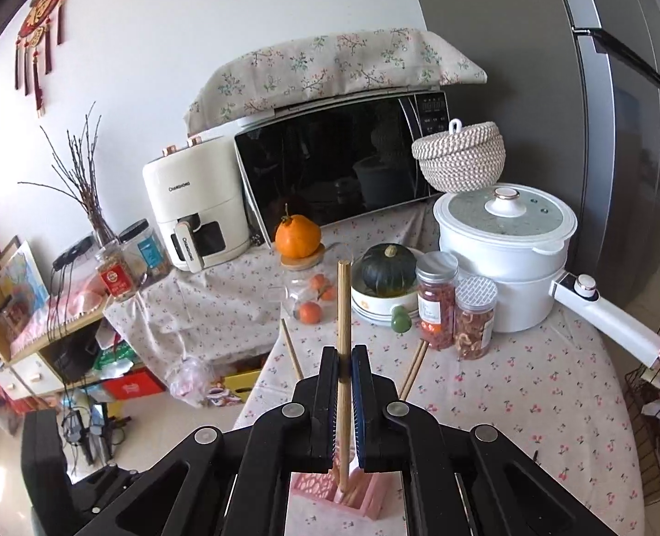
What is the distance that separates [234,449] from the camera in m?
0.06

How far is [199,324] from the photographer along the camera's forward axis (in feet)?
2.18

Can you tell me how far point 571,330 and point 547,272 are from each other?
151 mm

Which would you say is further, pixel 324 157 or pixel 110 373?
pixel 110 373

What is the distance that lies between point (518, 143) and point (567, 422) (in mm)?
602

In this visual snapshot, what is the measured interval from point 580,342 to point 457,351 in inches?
8.81

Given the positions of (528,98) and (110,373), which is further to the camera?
(110,373)

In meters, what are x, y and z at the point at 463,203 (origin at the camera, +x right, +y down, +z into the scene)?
(0.213, -0.106, 0.415)

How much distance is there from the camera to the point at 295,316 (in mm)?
551

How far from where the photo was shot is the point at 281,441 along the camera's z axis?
0.06 meters

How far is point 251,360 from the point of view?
740mm

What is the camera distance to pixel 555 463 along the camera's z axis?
19.6 cm

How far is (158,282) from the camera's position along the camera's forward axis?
0.64m

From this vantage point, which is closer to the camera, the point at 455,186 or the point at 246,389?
the point at 455,186

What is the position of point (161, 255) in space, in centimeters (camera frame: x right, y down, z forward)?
(-44.0, -3.7, 64.9)

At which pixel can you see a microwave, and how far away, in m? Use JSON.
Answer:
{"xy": [339, 165], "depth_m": 0.546}

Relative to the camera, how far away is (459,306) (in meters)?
0.34

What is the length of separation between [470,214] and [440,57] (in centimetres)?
35.1

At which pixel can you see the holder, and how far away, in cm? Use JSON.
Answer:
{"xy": [371, 501], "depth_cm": 19.3}
